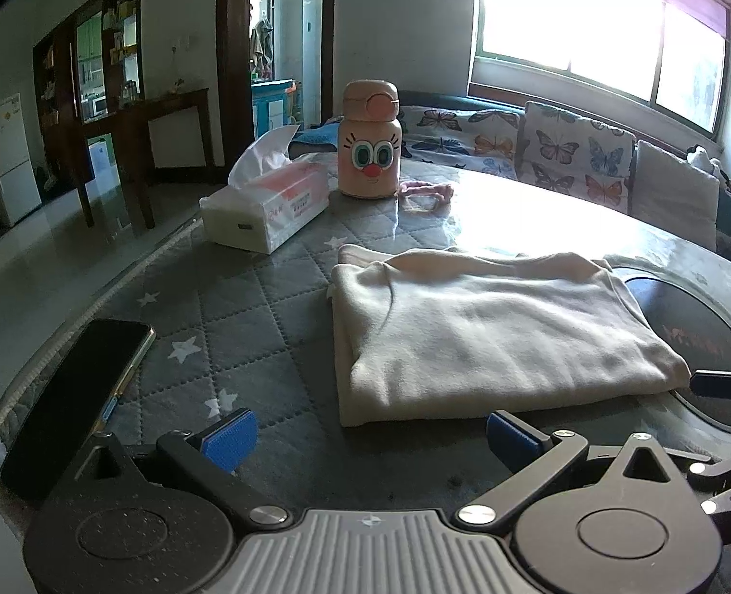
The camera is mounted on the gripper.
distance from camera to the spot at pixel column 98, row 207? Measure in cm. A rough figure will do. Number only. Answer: 241
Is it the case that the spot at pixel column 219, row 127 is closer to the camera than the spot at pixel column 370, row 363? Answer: Nope
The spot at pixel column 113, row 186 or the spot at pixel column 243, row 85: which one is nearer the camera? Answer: spot at pixel column 243, row 85
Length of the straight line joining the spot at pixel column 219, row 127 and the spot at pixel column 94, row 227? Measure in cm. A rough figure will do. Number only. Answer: 120
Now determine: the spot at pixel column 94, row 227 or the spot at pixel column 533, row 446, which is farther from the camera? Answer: spot at pixel column 94, row 227
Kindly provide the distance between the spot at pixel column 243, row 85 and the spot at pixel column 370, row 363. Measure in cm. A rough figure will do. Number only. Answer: 273
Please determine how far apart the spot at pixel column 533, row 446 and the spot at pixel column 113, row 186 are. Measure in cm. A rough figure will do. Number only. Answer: 388
